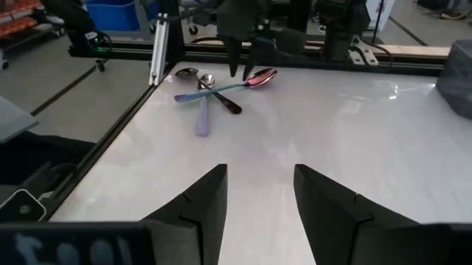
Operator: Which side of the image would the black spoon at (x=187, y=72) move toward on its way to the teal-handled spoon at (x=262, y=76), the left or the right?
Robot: right
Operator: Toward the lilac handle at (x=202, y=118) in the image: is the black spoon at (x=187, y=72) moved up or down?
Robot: down
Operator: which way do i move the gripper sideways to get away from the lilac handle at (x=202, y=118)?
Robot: right
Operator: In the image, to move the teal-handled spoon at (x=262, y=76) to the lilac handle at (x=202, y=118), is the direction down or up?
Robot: down
